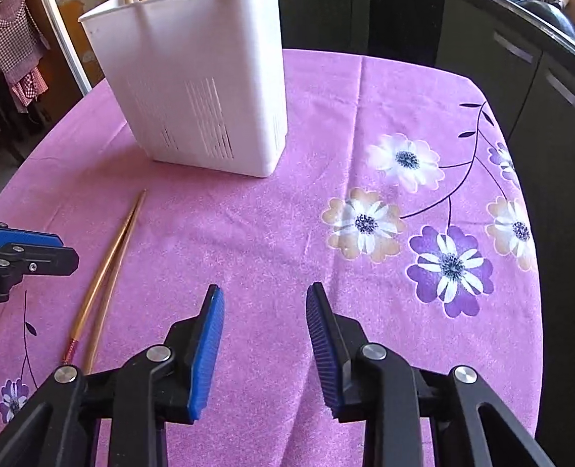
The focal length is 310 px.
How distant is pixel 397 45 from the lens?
3.418 ft

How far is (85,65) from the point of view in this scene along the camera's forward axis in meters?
1.001

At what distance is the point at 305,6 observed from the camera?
4.470 feet

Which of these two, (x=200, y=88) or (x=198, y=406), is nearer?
(x=198, y=406)

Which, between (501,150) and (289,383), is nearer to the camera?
(289,383)

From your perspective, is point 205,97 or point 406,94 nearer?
point 205,97

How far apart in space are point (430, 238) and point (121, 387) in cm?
21.6

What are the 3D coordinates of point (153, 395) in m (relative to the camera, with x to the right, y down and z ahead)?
(-0.031, 0.040, 0.063)

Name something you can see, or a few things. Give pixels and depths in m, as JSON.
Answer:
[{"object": "pink flowered cloth", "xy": [416, 240], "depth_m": 0.217}]

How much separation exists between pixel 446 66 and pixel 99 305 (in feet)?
3.334

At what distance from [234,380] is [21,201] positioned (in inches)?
12.69

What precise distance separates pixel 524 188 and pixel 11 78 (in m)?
1.743

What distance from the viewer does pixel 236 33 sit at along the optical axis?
0.146 meters

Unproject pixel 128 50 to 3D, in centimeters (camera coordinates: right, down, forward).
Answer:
(-10.8, -12.7, 16.8)

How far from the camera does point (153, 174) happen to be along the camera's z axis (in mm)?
270

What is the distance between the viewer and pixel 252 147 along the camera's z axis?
22.6 cm

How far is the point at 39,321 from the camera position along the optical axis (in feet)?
0.616

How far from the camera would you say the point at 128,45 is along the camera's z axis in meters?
0.163
